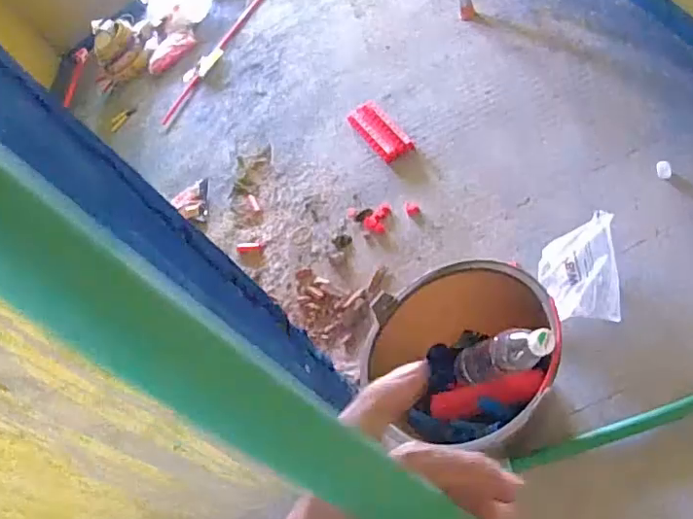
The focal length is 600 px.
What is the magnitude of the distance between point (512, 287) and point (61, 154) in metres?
0.70

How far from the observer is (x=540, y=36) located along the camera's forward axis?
1.37 metres

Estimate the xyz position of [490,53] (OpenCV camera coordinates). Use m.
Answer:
(0.358, -0.520, 1.403)

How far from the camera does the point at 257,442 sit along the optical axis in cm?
15.8

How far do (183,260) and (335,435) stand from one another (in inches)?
21.28

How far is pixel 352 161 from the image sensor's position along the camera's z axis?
4.610 ft

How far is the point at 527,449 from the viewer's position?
0.84 metres

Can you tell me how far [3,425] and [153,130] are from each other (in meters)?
1.66

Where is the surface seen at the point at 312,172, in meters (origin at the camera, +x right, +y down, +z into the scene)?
(-0.081, -0.213, 1.457)

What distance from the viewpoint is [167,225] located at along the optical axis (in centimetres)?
67.6

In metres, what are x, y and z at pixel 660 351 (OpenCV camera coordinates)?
(0.486, 0.129, 0.827)

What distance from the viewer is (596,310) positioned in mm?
890

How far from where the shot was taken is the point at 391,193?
1296 mm

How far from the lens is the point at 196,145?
1.82m

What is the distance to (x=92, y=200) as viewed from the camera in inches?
22.16
